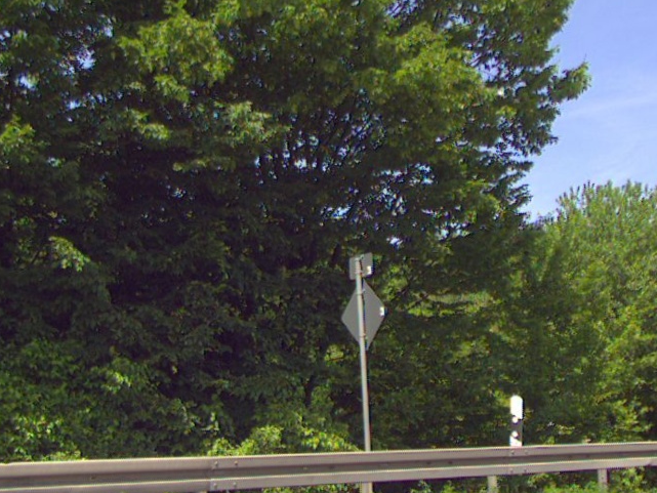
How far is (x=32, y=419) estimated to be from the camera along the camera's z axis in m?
10.5

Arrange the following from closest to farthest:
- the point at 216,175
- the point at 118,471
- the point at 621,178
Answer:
the point at 118,471, the point at 216,175, the point at 621,178

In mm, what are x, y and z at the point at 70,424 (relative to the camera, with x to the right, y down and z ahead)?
(-2904, 1913, 10982)

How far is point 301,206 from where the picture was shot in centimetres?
1390

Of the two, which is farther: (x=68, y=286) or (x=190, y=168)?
(x=190, y=168)

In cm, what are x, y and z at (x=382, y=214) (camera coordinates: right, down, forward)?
(69, -39, 1397)

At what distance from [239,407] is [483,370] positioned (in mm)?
4323

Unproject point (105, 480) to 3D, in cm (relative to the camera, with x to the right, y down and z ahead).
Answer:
(-191, 191, 834)

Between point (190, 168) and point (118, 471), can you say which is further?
point (190, 168)

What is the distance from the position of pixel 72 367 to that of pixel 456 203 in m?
5.42

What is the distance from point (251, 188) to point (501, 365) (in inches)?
213

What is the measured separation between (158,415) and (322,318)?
339 centimetres

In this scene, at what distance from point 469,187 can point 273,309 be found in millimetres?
2931

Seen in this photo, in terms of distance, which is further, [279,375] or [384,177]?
[384,177]

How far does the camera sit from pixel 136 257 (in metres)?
12.3

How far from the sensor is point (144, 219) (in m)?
13.0

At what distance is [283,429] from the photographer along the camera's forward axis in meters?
11.9

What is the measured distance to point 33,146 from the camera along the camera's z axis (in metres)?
11.2

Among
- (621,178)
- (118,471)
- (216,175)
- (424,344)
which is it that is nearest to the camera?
(118,471)

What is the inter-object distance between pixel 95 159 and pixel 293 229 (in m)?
2.80

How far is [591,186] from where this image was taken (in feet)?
103

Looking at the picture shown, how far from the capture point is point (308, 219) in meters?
13.5

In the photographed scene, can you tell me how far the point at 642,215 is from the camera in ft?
105
